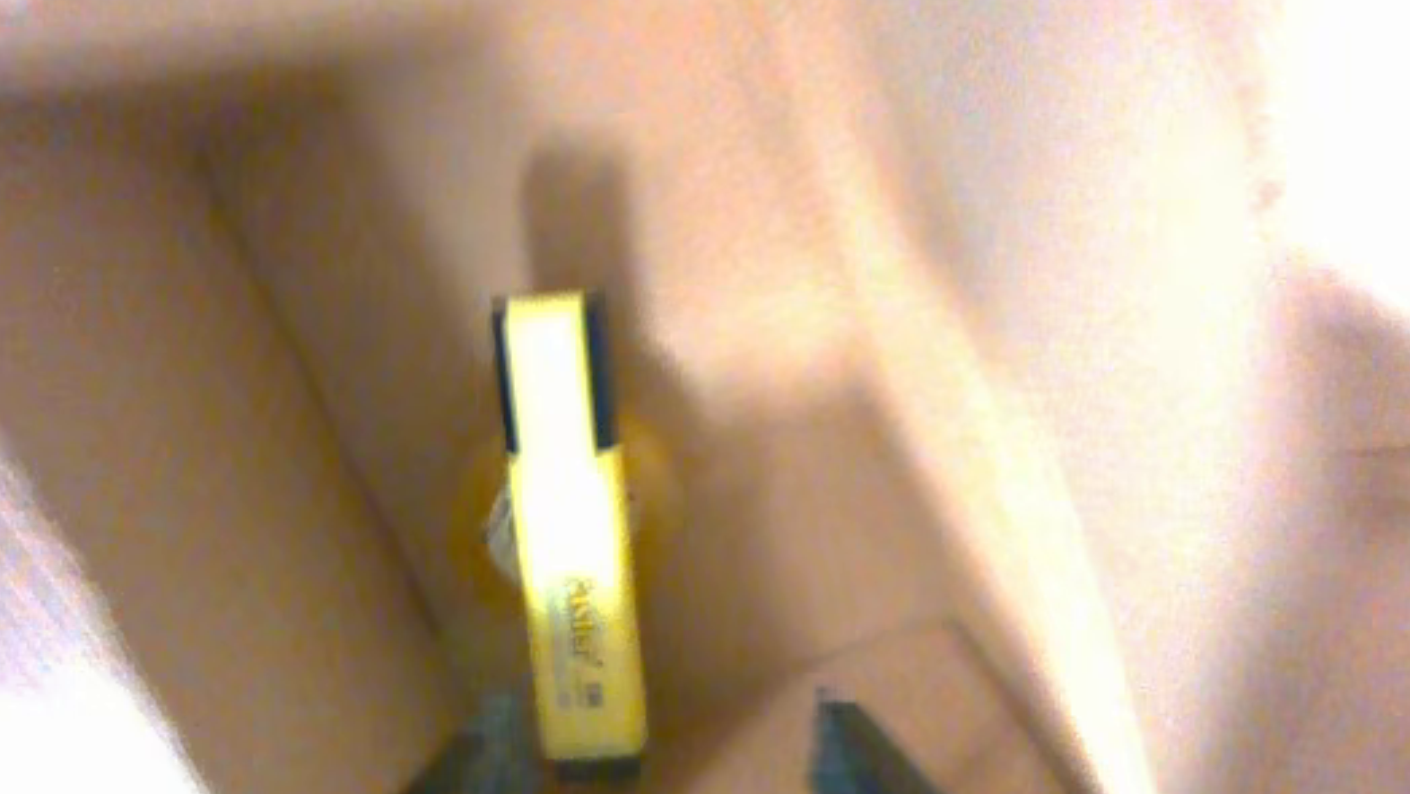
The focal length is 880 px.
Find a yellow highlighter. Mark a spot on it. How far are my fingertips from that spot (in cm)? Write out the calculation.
Where the fingertips would meet: pixel (673, 742), depth ≈ 9.5 cm
Yellow highlighter: pixel (550, 327), depth ≈ 18.2 cm
Ahead = object depth − fingertip depth = 18.2 − 9.5 = 8.7 cm
Right of the fingertips ≈ -2.6 cm
Down from the fingertips ≈ -5.5 cm
Distance = √(ahead² + right² + down²) = √(8.7² + (-2.6)² + (-5.5)²) = 10.6 cm
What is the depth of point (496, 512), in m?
0.22
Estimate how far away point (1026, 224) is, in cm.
12.9
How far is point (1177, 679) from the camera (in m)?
0.14
